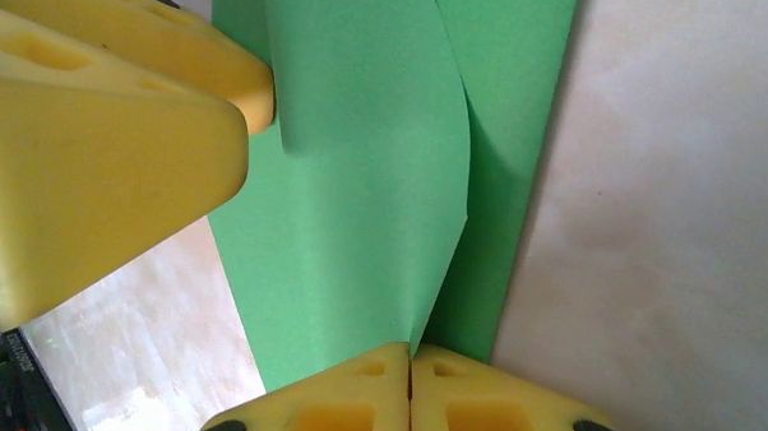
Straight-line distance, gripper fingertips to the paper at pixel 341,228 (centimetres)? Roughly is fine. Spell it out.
three centimetres
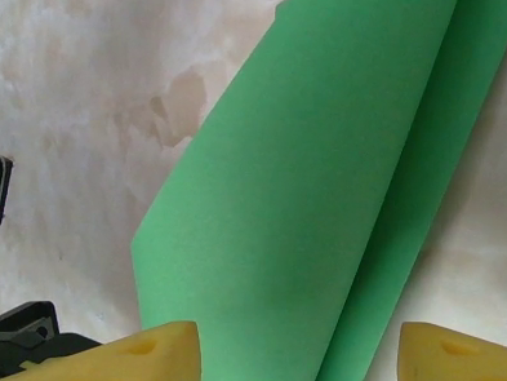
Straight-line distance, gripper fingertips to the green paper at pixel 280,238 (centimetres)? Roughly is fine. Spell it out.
two centimetres
